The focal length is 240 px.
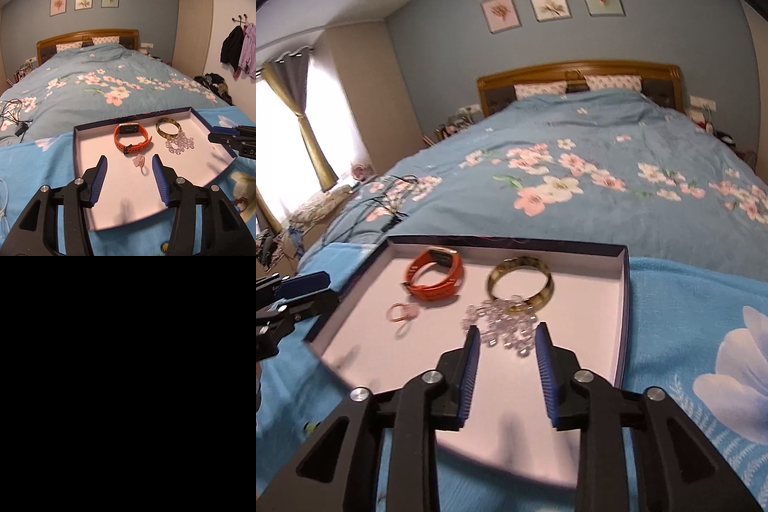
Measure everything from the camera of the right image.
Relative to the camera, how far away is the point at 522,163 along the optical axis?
0.58 m

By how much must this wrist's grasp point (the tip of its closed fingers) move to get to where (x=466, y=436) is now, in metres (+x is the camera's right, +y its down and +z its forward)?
(-0.029, 0.075, 0.001)

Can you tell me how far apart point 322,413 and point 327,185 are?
253.5cm

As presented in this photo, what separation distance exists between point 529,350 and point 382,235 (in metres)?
0.61

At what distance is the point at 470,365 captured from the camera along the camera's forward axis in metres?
0.09

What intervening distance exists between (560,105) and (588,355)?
1739mm

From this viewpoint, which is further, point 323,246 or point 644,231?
point 323,246

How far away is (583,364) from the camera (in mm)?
154

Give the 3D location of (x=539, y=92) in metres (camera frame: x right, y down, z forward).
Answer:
(0.220, -1.305, 1.602)

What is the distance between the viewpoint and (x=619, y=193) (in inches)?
18.19

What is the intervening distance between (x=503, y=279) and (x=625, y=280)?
115mm

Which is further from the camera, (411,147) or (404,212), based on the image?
(411,147)

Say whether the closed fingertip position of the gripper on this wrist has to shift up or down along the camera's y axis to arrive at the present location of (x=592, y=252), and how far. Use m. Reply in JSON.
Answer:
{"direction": "up", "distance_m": 0.050}

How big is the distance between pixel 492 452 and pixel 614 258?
182 millimetres

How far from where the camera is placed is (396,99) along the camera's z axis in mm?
2075

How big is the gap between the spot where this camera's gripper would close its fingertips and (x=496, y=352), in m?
0.06

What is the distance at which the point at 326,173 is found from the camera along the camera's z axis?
1787 millimetres

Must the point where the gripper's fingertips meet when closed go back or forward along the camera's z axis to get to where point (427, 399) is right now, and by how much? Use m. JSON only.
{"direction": "back", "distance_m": 0.064}

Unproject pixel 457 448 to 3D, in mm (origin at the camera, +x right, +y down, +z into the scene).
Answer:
(-36, 128, 121)

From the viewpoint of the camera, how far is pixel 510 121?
4.474ft

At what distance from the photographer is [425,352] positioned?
0.617ft

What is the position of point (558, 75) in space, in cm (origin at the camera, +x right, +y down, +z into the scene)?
(38.9, -149.7, 156.1)

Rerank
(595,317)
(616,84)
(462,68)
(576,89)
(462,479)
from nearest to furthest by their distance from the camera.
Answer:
(462,479) < (595,317) < (616,84) < (576,89) < (462,68)

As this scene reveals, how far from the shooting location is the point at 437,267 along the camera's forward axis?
0.888ft

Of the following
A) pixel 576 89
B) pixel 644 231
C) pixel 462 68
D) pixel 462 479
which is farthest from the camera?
pixel 462 68

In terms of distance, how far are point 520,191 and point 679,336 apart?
0.40 m

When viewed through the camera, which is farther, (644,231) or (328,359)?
(644,231)
